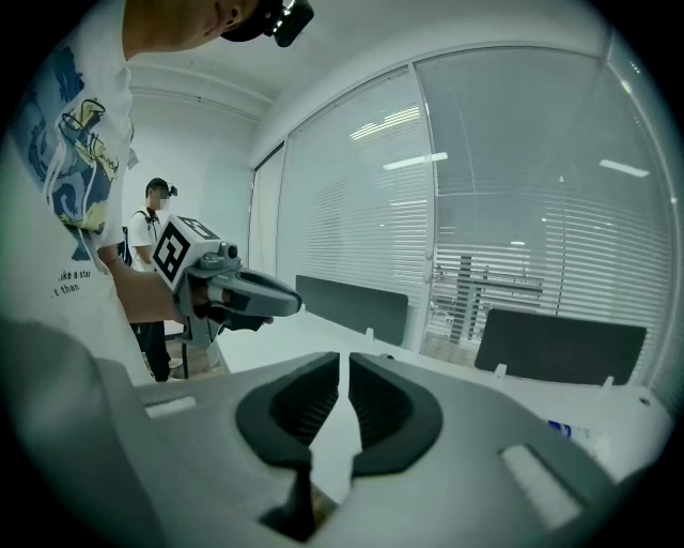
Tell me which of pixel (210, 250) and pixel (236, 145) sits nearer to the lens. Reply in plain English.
Depth-wise, of pixel (210, 250) and pixel (236, 145), the nearer is pixel (210, 250).
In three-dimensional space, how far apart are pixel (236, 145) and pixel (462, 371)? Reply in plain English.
The estimated distance from pixel (462, 371) to pixel (236, 145) is 128.1 in.
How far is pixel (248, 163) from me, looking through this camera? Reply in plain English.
Pixel (248, 163) appears at a camera distance of 75.7 in.
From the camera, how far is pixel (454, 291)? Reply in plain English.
Measured from the camera, pixel (454, 291) is 21.6 in away.
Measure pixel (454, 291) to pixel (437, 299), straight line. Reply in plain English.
As the crow flies, pixel (454, 291) to pixel (437, 299) is 2.9 in.
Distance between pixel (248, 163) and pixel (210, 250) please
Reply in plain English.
As the crow flies, pixel (248, 163) to pixel (210, 250) is 105.4 in.
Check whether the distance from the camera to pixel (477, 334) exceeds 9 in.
yep
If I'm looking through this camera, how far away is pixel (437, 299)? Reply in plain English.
The range from the camera to pixel (437, 299) is 23.2 in.
